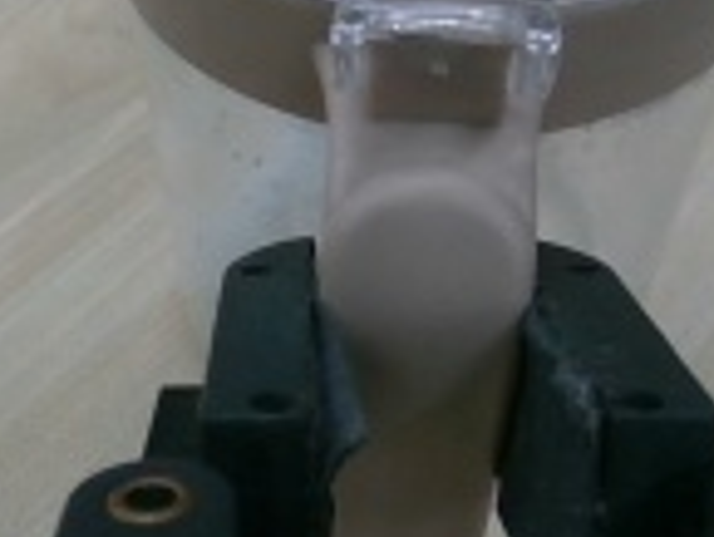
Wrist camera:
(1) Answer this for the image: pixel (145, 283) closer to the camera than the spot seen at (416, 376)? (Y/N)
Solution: N
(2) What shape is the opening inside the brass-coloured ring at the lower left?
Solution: The opening is round.
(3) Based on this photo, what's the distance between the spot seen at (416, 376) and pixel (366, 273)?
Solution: about 1 cm
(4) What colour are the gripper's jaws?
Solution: Dark green-black
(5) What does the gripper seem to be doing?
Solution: Gripping a container's handle or latch
